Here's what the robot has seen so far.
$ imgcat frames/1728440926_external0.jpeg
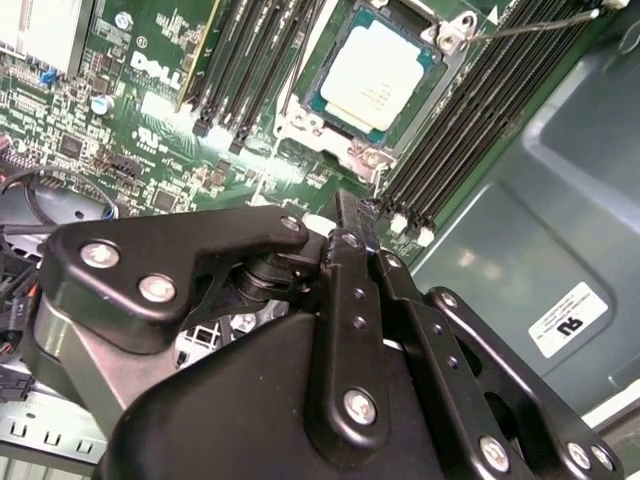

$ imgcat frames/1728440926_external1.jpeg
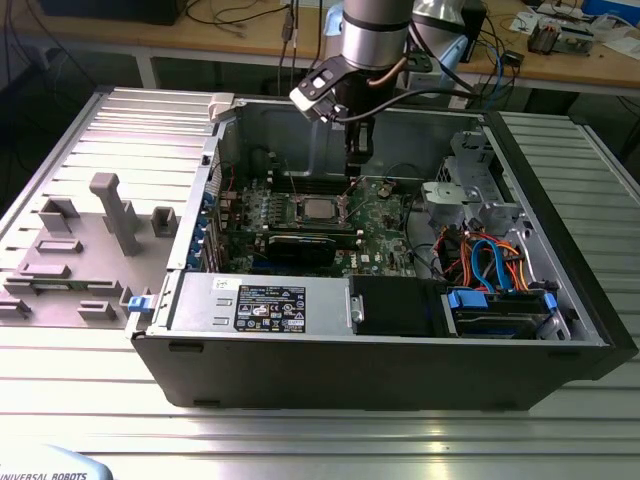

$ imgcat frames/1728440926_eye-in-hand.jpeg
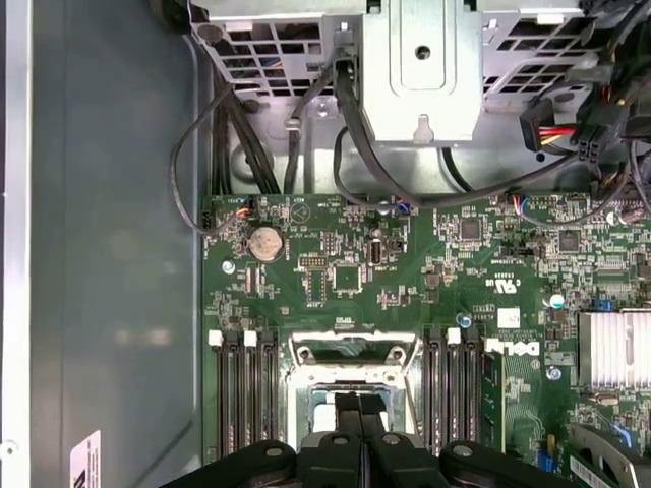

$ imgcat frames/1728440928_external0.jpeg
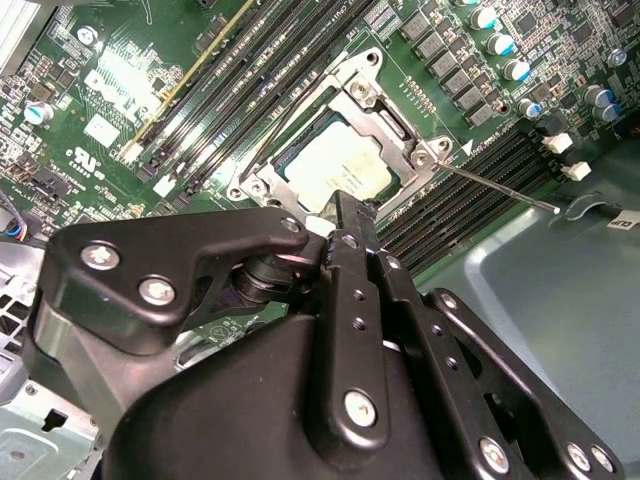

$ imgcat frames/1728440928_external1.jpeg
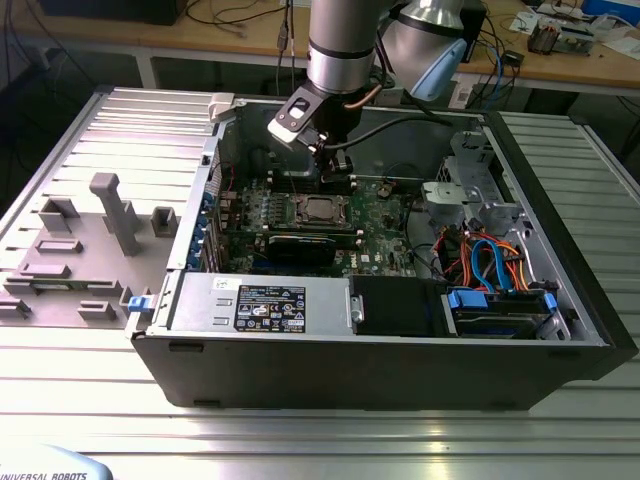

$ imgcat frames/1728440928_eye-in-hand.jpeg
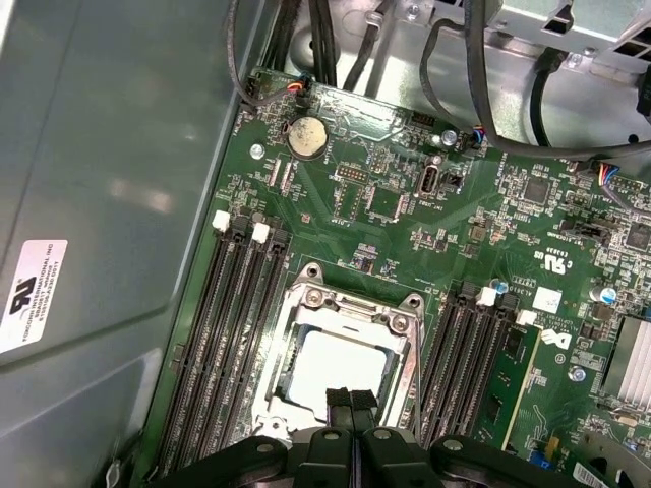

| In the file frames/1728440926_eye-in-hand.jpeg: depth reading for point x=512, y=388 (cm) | 23.8 |
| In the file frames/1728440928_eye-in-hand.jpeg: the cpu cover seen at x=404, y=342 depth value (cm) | 20.5 |
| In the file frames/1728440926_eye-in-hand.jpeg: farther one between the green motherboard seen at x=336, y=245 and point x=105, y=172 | green motherboard seen at x=336, y=245 |
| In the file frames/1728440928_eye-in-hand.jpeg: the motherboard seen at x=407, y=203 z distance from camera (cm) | 21.1 |
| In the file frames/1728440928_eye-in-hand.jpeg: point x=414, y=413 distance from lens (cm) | 21.0 |
